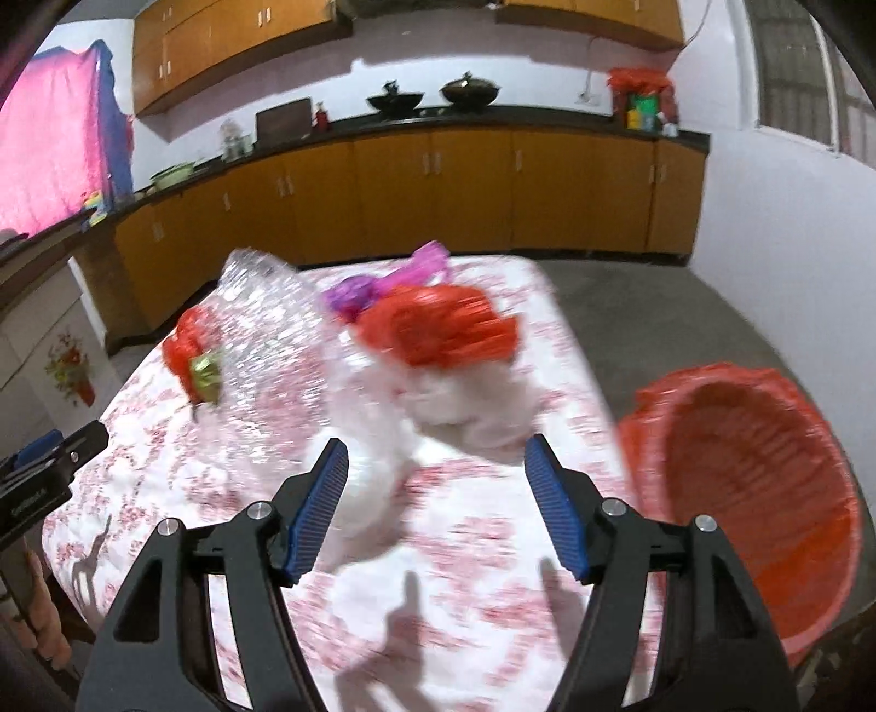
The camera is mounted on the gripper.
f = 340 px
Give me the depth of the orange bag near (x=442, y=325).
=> approx. 18.5 centimeters
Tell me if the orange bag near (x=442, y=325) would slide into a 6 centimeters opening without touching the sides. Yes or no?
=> yes
